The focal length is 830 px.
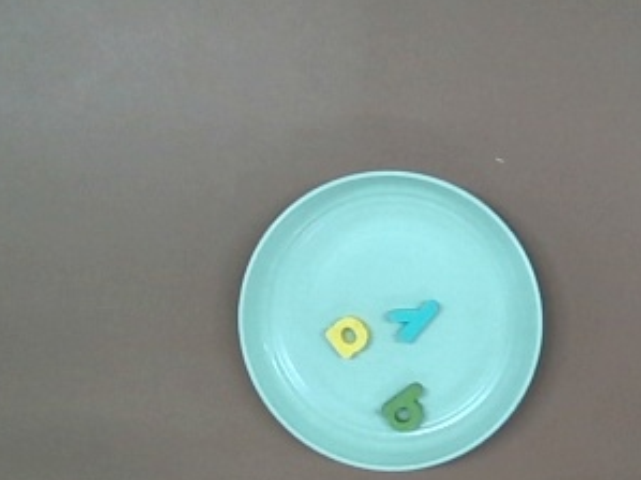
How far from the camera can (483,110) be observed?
0.541 m

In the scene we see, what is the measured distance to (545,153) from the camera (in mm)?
534

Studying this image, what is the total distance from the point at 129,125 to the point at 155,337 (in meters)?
0.145

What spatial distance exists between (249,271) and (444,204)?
0.437 feet

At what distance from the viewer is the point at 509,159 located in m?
0.539

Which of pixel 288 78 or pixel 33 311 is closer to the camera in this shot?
pixel 288 78

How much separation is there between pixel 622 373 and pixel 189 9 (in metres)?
0.376

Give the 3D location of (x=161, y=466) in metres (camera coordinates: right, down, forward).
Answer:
(-0.111, 0.162, 0.606)

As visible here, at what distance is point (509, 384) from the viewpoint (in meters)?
0.532

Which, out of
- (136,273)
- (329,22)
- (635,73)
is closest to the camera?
(635,73)

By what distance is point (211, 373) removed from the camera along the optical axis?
593mm

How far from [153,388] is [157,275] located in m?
0.081

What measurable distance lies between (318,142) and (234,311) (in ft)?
0.425

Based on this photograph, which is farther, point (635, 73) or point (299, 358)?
point (299, 358)

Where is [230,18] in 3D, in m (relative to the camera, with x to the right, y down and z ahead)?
(-0.056, -0.144, 0.572)

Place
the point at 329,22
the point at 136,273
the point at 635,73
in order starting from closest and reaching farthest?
the point at 635,73 → the point at 329,22 → the point at 136,273

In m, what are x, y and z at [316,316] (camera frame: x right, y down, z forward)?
(-0.002, 0.052, 0.567)

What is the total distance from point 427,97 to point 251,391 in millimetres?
234

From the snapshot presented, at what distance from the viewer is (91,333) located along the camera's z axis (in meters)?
0.609

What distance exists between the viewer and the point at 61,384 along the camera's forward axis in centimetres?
61.7

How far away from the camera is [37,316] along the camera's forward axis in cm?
61.7

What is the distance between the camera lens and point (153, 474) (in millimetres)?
608
